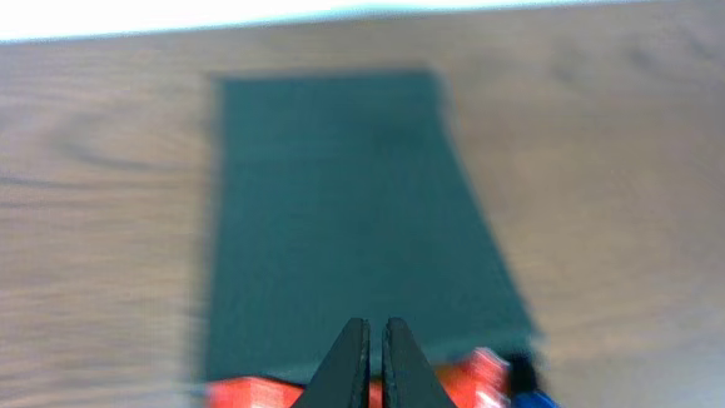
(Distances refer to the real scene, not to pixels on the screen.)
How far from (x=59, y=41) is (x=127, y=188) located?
0.15 m

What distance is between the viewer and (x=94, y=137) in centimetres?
32.8

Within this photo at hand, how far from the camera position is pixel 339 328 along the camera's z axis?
240mm

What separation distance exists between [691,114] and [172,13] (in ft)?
1.66

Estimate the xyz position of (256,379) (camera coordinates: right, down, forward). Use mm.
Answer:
(-57, 94, 220)

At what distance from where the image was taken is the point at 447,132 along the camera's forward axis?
36.1 centimetres

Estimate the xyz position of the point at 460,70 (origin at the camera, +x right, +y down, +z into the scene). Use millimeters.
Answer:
(93, -127, 381)

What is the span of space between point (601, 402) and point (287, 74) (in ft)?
1.23

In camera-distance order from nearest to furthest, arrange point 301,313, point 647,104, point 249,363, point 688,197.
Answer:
point 249,363, point 301,313, point 688,197, point 647,104

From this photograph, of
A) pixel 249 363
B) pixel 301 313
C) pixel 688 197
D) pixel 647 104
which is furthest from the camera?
pixel 647 104

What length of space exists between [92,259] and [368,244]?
8.05 inches

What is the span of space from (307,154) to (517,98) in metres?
0.21

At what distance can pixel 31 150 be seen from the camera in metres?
0.32

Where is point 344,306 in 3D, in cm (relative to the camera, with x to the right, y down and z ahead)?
(-1.1, 6.2, 25.0)

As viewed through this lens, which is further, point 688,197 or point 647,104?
point 647,104

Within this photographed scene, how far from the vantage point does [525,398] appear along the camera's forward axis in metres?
0.23

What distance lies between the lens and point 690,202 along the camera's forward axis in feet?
1.21

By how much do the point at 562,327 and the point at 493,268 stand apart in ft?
0.35

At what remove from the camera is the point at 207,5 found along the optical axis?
1.164 feet

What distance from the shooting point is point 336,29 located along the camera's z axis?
0.38 meters

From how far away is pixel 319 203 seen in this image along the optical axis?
30.5 centimetres

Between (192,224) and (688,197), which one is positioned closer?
(192,224)
